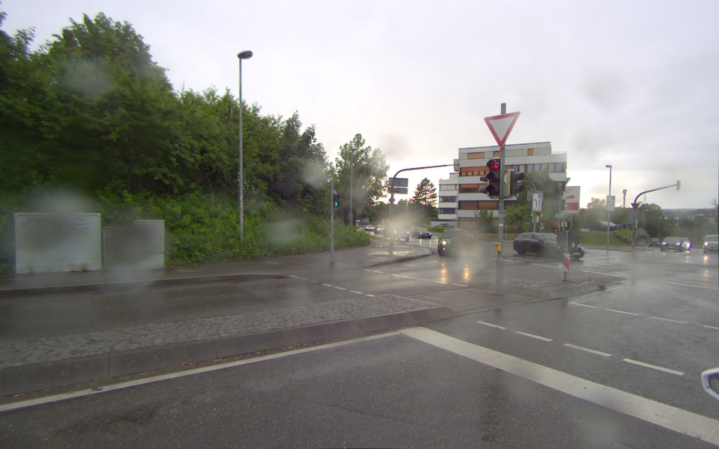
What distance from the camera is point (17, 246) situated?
950cm

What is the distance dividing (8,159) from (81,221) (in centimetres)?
438

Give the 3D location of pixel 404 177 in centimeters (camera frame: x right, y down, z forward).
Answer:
(343, -385, 2978)

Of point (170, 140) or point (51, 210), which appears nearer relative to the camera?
point (51, 210)

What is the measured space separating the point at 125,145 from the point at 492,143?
1286 centimetres

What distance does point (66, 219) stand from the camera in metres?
10.1

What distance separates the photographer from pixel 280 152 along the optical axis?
2250 cm

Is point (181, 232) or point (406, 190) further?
point (406, 190)

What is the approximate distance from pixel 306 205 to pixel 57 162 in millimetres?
14347

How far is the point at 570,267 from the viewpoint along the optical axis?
1017 cm

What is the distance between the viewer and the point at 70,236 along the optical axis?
10117mm

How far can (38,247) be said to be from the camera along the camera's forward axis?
973 cm

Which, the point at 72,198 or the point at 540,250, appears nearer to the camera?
the point at 540,250

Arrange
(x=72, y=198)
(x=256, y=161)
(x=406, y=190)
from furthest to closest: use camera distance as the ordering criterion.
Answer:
(x=406, y=190) → (x=256, y=161) → (x=72, y=198)

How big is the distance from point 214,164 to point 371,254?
28.2ft

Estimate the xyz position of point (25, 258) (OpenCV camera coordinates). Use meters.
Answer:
(-8.77, 0.79, 9.59)

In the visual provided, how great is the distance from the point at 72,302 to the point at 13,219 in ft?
8.08

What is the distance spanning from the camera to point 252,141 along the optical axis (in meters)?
18.3

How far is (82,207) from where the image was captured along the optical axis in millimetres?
12572

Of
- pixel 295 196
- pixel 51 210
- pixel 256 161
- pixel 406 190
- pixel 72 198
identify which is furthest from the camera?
pixel 406 190

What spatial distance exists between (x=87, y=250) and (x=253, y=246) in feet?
19.9

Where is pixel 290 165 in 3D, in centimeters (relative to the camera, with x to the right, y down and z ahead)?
(-427, -350, 2177)

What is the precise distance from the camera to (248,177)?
2015cm
